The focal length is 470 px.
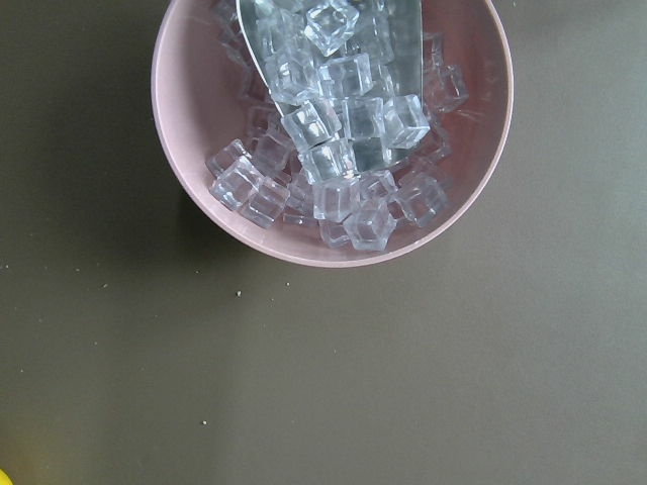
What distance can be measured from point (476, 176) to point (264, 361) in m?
0.203

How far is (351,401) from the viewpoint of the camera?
14.02 inches

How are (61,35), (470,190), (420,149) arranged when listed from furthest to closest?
1. (61,35)
2. (420,149)
3. (470,190)

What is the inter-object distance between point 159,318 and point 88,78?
18.7cm

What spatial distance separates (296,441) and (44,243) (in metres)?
0.240

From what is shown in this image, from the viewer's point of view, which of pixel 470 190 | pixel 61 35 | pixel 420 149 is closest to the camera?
pixel 470 190

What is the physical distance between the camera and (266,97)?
1.053 feet

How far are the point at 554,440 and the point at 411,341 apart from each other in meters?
0.136

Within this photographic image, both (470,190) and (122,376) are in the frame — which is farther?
(122,376)

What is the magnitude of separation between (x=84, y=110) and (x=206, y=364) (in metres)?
0.210

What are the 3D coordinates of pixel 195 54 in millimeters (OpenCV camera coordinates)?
(-78, -113, 282)

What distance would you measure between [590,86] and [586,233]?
0.375 feet

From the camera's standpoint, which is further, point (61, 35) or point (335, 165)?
point (61, 35)

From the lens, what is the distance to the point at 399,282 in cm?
35.7

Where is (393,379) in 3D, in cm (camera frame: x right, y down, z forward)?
(5.3, 10.6, 35.7)

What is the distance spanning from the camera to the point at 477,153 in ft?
0.917

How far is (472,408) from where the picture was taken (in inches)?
14.16

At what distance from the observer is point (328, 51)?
0.260 meters

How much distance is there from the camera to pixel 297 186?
29.7 centimetres

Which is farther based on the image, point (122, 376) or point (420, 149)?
point (122, 376)

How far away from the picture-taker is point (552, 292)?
361 mm

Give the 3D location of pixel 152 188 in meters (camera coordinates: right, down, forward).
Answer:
(-0.129, -0.039, 0.349)

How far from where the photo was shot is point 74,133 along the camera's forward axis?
347 millimetres
